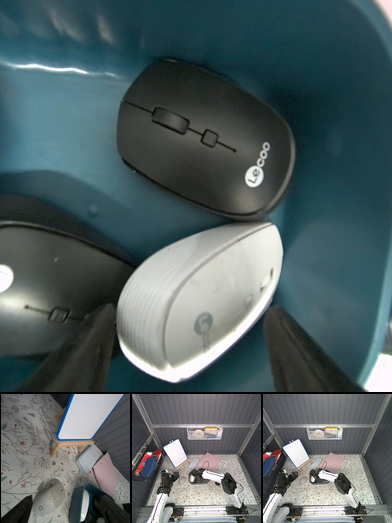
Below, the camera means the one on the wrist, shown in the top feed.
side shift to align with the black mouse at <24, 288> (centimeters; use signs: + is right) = -7
